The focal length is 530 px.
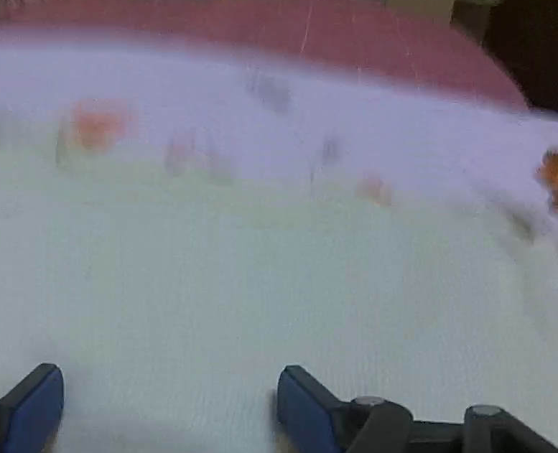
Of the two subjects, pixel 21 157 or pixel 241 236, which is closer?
pixel 241 236

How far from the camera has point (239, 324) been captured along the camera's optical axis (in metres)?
0.19

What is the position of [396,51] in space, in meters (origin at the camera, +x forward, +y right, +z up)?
(1.491, 0.358, 0.508)

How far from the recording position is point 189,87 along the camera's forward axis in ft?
1.29

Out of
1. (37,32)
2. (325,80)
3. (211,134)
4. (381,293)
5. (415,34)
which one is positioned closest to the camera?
(381,293)

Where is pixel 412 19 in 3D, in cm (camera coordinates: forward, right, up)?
(188.6, 52.8, 77.7)

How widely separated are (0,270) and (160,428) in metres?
0.10

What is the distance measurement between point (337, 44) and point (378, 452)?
4.830ft

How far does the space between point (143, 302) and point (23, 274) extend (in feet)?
0.17

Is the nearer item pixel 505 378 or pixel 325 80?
pixel 505 378

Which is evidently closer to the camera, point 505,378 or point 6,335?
point 6,335

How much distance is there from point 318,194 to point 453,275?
88 mm

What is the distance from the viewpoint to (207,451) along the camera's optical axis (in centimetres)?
14.3

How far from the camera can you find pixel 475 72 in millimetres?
1482

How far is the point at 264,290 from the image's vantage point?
219 mm

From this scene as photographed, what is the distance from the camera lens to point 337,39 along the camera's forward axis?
148.7 centimetres

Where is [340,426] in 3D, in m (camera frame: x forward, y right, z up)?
(0.104, 0.014, -0.040)

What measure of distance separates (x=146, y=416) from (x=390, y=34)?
1.69 m

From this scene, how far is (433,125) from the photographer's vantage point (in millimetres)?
405

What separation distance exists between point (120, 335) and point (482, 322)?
151 mm

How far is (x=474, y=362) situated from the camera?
0.20 m

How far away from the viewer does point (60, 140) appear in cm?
30.9

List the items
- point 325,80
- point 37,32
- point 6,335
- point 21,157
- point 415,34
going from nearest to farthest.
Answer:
point 6,335 → point 21,157 → point 325,80 → point 37,32 → point 415,34
